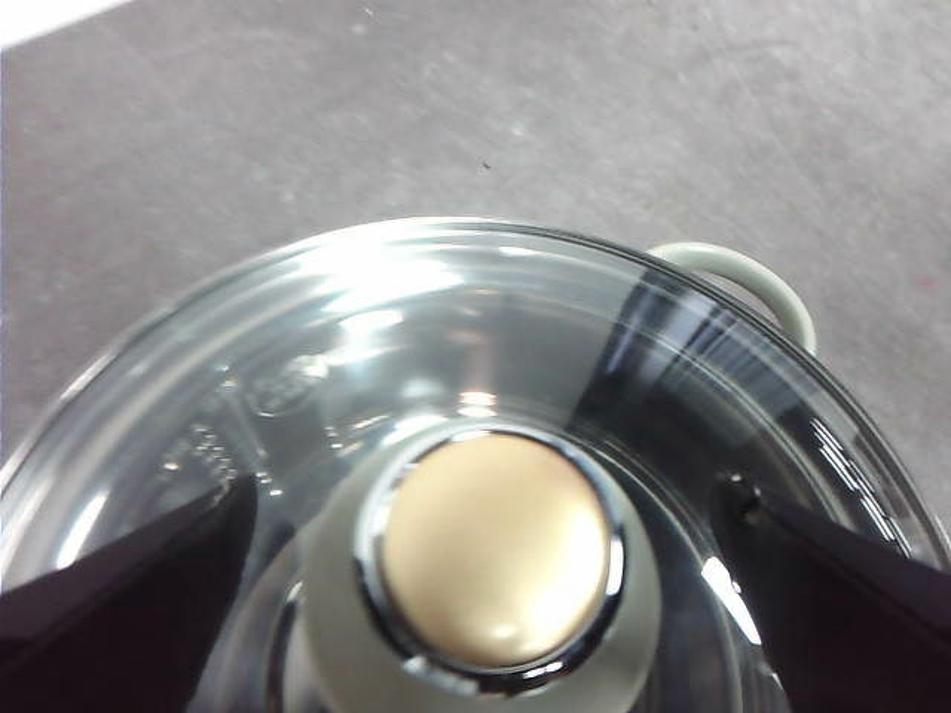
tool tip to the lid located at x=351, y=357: 10.3 cm.
